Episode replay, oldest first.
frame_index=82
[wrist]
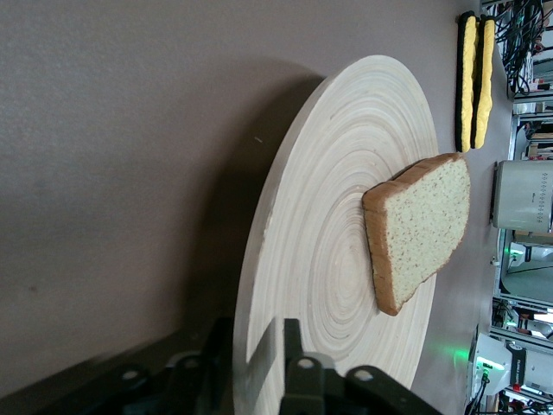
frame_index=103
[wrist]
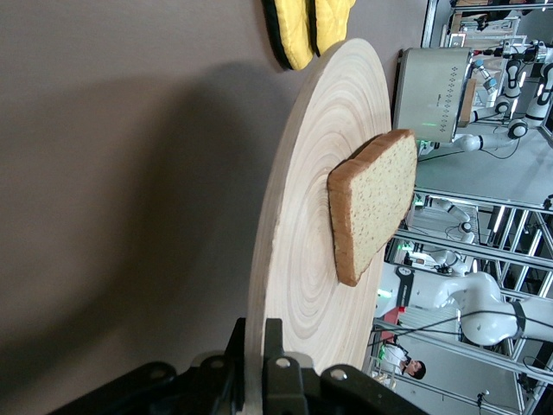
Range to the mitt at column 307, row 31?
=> 11.4 in
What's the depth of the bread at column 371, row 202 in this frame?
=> 10.0 in
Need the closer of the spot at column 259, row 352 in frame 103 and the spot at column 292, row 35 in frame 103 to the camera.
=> the spot at column 259, row 352 in frame 103
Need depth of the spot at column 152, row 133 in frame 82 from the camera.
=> 4.9 in
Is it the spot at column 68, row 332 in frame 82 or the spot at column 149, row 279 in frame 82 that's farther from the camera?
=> the spot at column 149, row 279 in frame 82
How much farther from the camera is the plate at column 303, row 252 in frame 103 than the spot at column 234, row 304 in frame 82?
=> 1.4 in
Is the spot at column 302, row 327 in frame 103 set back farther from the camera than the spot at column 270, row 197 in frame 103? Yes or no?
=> yes
